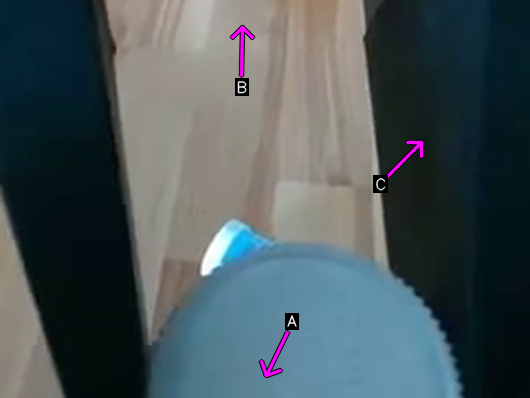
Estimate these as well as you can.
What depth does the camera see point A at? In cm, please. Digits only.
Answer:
6.1
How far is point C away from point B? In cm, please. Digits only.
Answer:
35.1
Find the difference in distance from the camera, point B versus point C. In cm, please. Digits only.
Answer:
33.8
